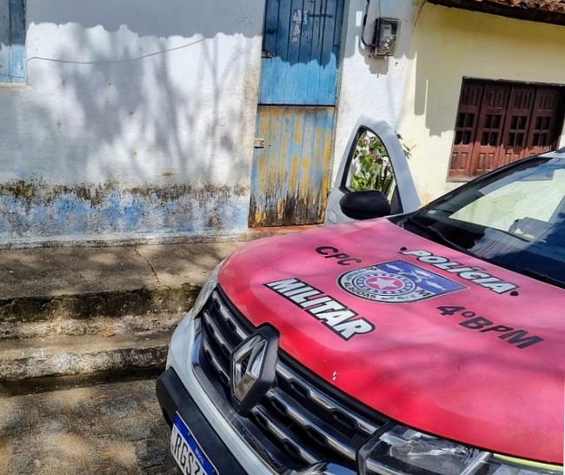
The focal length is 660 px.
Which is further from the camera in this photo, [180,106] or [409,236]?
[180,106]

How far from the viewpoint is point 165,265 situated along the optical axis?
5328 millimetres

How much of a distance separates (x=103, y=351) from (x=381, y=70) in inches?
154

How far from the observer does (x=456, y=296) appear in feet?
7.48

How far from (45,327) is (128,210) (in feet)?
5.27

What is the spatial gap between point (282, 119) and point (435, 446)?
191 inches

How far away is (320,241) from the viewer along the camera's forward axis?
2.85 metres

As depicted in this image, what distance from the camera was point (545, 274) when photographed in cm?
251

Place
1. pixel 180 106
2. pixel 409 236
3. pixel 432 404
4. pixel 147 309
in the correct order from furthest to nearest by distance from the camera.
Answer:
pixel 180 106, pixel 147 309, pixel 409 236, pixel 432 404

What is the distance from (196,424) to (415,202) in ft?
5.82

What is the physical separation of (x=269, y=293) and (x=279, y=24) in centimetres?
415

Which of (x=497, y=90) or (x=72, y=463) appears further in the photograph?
(x=497, y=90)

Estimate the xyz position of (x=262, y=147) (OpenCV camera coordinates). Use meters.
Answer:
(-0.19, -0.85, 6.24)

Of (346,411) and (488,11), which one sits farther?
(488,11)

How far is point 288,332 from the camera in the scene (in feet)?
7.08

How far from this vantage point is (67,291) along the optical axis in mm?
4504

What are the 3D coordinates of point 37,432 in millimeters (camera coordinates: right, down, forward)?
(-1307, 1043, 3510)

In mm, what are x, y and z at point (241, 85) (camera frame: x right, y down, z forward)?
(-368, -1353, 5859)

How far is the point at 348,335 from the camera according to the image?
80.7 inches

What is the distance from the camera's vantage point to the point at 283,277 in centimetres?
252

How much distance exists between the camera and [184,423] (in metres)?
2.43

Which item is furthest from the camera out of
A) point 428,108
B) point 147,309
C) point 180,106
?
point 428,108

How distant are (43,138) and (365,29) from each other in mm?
3117
